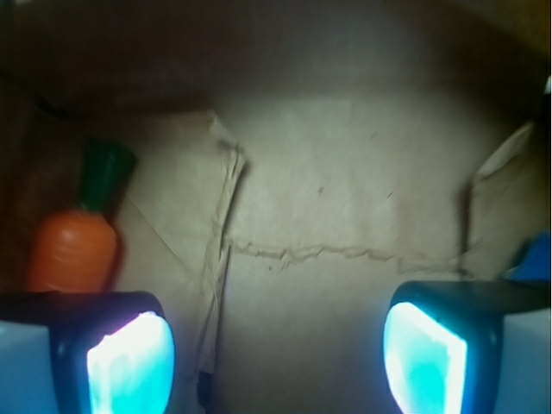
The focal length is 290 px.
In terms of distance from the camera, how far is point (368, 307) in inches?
4.54

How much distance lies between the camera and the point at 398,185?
12.4 cm

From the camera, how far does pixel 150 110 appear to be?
13.8 cm

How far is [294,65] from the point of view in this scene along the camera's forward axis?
12.9 centimetres

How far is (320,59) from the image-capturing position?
12.7 cm

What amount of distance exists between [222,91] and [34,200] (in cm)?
10.6

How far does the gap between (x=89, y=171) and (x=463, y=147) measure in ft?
0.560

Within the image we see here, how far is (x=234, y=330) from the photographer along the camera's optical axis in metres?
0.118

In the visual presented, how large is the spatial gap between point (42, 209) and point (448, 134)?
0.196 metres

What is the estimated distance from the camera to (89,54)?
0.116 m

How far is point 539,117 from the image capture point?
11.5cm

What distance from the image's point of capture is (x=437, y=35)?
4.26 inches

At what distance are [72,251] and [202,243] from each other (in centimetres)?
5.2

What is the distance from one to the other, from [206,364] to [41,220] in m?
0.104

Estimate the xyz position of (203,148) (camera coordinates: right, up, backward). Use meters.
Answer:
(-0.028, 0.029, -0.134)

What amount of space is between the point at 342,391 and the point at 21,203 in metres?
0.169

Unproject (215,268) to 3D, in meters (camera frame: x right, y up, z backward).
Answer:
(-0.020, -0.025, -0.123)

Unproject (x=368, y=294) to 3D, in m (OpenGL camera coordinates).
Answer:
(0.044, -0.035, -0.116)
